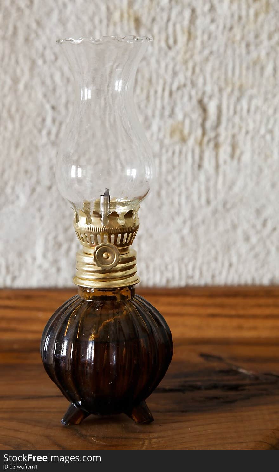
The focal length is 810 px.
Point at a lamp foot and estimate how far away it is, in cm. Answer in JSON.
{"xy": [74, 415], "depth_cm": 43.7}
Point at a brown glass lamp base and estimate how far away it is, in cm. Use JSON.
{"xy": [107, 353], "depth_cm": 41.2}
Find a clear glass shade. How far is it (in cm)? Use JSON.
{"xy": [104, 125], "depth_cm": 42.8}
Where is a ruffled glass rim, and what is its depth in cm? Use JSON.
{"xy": [106, 40], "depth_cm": 40.5}
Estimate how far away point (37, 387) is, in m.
0.49
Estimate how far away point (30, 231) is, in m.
0.55
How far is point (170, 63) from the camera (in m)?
0.53
